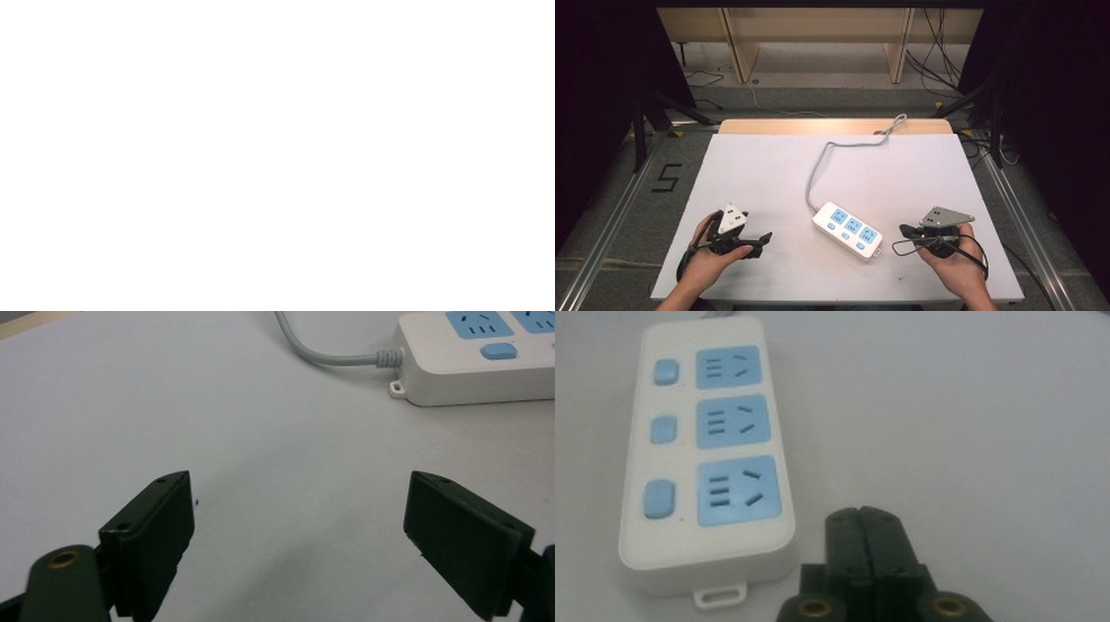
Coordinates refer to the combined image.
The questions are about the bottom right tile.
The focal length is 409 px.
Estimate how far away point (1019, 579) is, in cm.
18.6
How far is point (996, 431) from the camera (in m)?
0.239
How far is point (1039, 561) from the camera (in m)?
0.192
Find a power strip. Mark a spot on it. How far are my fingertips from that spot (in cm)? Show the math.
Where the fingertips would meet: pixel (854, 537), depth ≈ 11.2 cm
Power strip: pixel (705, 448), depth ≈ 18.6 cm
Forward = object depth - fingertip depth = 18.6 - 11.2 = 7.4 cm
Right of the fingertips ≈ -6.2 cm
Down from the fingertips ≈ -3.6 cm
Straight-line distance = √(forward² + right² + down²) = √(7.4² + (-6.2)² + (-3.6)²) = 10.3 cm
